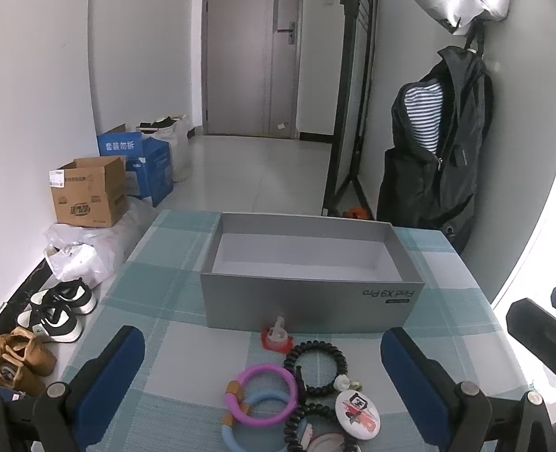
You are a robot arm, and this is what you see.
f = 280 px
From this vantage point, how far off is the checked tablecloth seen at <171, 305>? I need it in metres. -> 0.242 metres
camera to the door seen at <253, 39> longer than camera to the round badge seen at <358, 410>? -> yes
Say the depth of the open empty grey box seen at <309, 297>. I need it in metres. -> 0.205 metres
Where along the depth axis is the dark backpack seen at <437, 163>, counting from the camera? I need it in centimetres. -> 42.7 centimetres
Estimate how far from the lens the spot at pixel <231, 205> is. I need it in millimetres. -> 1289 millimetres
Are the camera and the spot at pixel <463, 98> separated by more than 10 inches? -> yes
